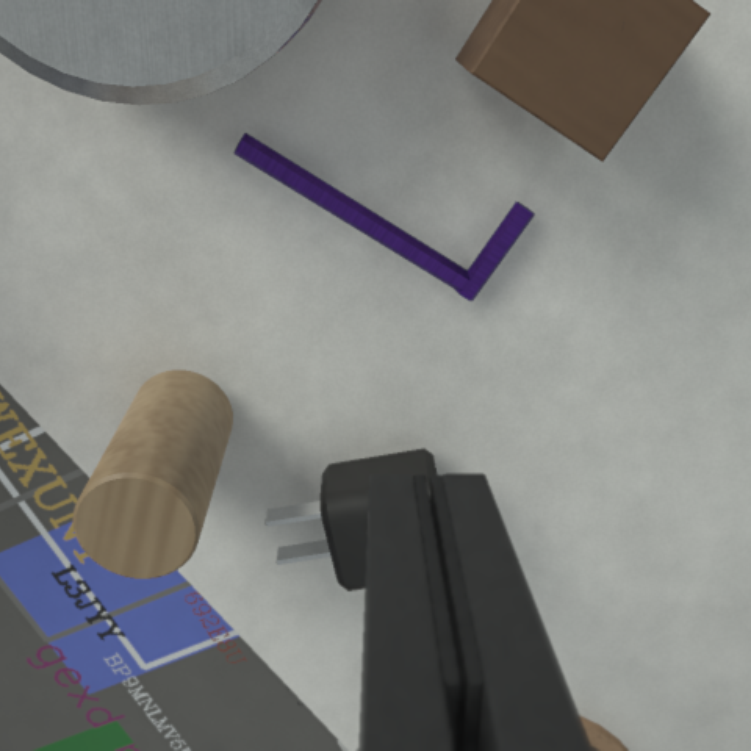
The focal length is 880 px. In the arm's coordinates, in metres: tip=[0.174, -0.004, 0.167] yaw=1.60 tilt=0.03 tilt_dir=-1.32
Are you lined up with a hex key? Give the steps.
Hex key: pixel (387, 230)
Spot straight below the gripper: (394, 251)
Error right in the picture ≈ -0.002 m
Error up in the picture ≈ 0.006 m
Picture right, in the arm's axes = (cos(yaw), sin(yaw)) = (cos(1.60), sin(1.60)) = (-0.029, 1.000)
Picture up, in the arm's axes = (-sin(yaw), cos(yaw)) = (-1.000, -0.029)
Move = error right × picture right + error up × picture up = -0.002 × (-0.029, 1.000) + 0.006 × (-1.000, -0.029) = (-0.006, -0.002) m
Target = tip + move = (0.174, -0.004) + (-0.006, -0.002) = (0.168, -0.006) m
Length of the move = √((-0.006)² + (-0.002)²) = 0.006 m
Lined up (within 0.02 m)? 0.006 < 0.02, so yes
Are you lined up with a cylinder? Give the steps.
Cylinder: pixel (155, 477)
Spot straight below the gripper: (394, 251)
Error right in the picture ≈ -0.051 m
Error up in the picture ≈ -0.035 m
Picture right, in the arm's axes = (cos(yaw), sin(yaw)) = (cos(1.60), sin(1.60)) = (-0.029, 1.000)
Picture up, in the arm's axes = (-sin(yaw), cos(yaw)) = (-1.000, -0.029)
Move = error right × picture right + error up × picture up = -0.051 × (-0.029, 1.000) + (-0.035) × (-1.000, -0.029) = (0.036, -0.050) m
Target = tip + move = (0.174, -0.004) + (0.036, -0.050) = (0.210, -0.054) m
Length of the move = √(0.036² + (-0.050)²) = 0.062 m
Lined up (within 0.02 m)? 0.062 ≥ 0.02, so no
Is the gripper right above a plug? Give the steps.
Plug: pixel (346, 512)
Spot straight below the gripper: (394, 251)
Error right in the picture ≈ -0.011 m
Error up in the picture ≈ -0.062 m
Picture right, in the arm's axes = (cos(yaw), sin(yaw)) = (cos(1.60), sin(1.60)) = (-0.029, 1.000)
Picture up, in the arm's axes = (-sin(yaw), cos(yaw)) = (-1.000, -0.029)
Move = error right × picture right + error up × picture up = -0.011 × (-0.029, 1.000) + (-0.062) × (-1.000, -0.029) = (0.062, -0.009) m
Target = tip + move = (0.174, -0.004) + (0.062, -0.009) = (0.236, -0.013) m
Length of the move = √(0.062² + (-0.009)²) = 0.063 m
Lined up (within 0.02 m)? 0.063 ≥ 0.02, so no
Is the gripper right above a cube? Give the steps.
Cube: pixel (581, 60)
Spot straight below the gripper: (394, 251)
Error right in the picture ≈ 0.034 m
Error up in the picture ≈ 0.047 m
Picture right, in the arm's axes = (cos(yaw), sin(yaw)) = (cos(1.60), sin(1.60)) = (-0.029, 1.000)
Picture up, in the arm's axes = (-sin(yaw), cos(yaw)) = (-1.000, -0.029)
Move = error right × picture right + error up × picture up = 0.034 × (-0.029, 1.000) + 0.047 × (-1.000, -0.029) = (-0.048, 0.033) m
Target = tip + move = (0.174, -0.004) + (-0.048, 0.033) = (0.126, 0.029) m
Length of the move = √((-0.048)² + 0.033²) = 0.058 m
Lined up (within 0.02 m)? 0.058 ≥ 0.02, so no
